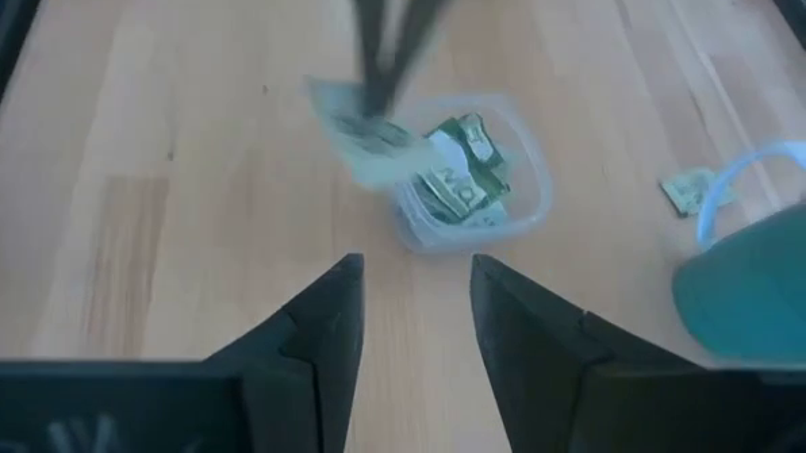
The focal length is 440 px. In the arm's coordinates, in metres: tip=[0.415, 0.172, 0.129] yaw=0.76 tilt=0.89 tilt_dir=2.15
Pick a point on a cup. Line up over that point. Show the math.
Cup: at (749, 291)
Spot straight below the gripper: (338, 370)
Error right in the image ≈ 0.227 m
Error up in the image ≈ 0.043 m
Image right, in the arm's axes = (cos(yaw), sin(yaw)) = (cos(0.76), sin(0.76)) = (0.725, 0.689)
Image up, in the arm's axes = (-sin(yaw), cos(yaw)) = (-0.689, 0.725)
Move = error right × image right + error up × image up = 0.227 × (0.725, 0.689) + 0.043 × (-0.689, 0.725) = (0.135, 0.188) m
Target = tip + move = (0.415, 0.172) + (0.135, 0.188) = (0.550, 0.360) m
Distance to move = √(0.135² + 0.188²) = 0.231 m
Already lined up (within 0.02 m)? 0.231 ≥ 0.02, so no
